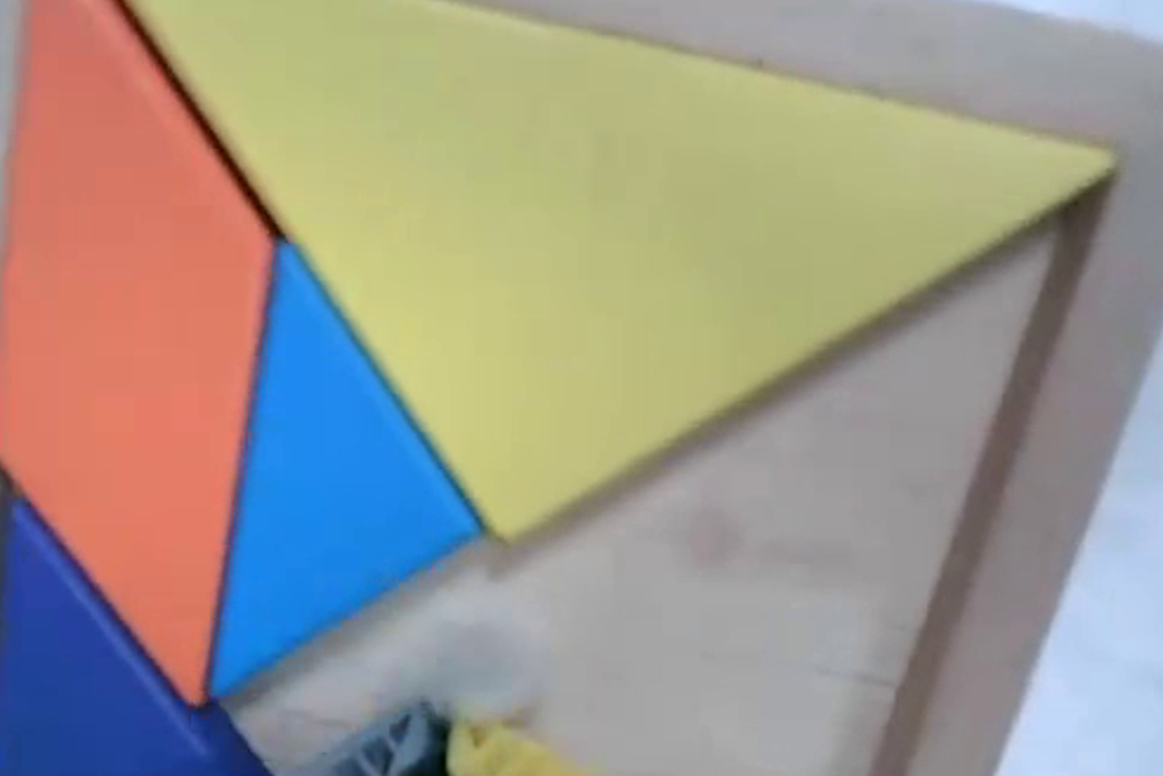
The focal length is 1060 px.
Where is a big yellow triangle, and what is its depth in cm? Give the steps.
Location: (583, 237)
Endpoints: (510, 533), (621, 41)
Size in pixels = √((621 - 510)² + (533 - 41)²) = 504 px
True size ≈ 4.6 cm
Distance from the camera = focal length × true size / size in pixels = 1060 × 4.6 / 504 = 9.7 cm
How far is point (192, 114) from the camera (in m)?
0.098
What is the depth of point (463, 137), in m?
0.098
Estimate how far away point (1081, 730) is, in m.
0.121
